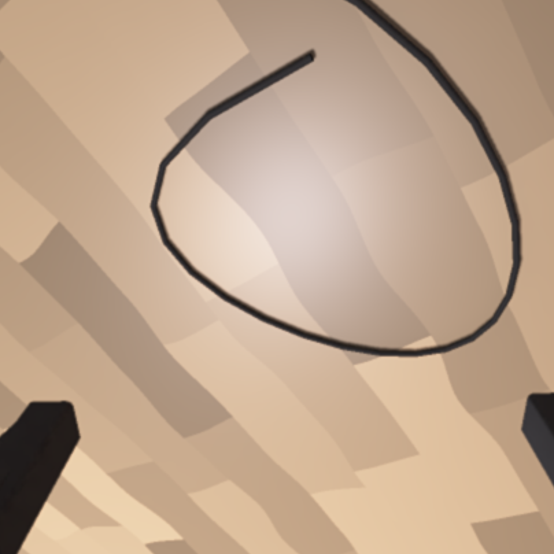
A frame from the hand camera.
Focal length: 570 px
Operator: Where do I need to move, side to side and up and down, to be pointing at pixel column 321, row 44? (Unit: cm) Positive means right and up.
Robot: (+0.9, +5.0)
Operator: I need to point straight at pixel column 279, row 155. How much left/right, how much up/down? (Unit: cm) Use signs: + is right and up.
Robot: (-0.8, +0.7)
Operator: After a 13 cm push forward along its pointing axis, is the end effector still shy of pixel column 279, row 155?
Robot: yes
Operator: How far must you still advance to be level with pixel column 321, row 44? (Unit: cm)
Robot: 16.2
